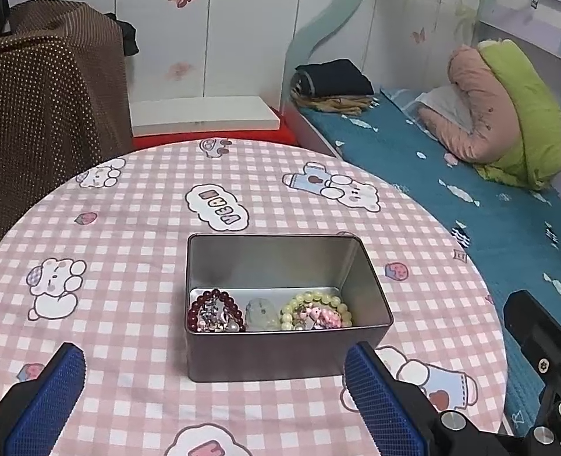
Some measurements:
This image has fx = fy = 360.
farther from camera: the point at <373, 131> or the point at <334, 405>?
the point at <373, 131>
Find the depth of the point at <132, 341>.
26.7 centimeters
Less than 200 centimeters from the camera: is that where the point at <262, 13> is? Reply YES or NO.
YES
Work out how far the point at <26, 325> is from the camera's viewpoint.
25.2 centimeters
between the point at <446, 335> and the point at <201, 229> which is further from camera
the point at <201, 229>
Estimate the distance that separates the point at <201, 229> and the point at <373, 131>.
122.0 centimeters
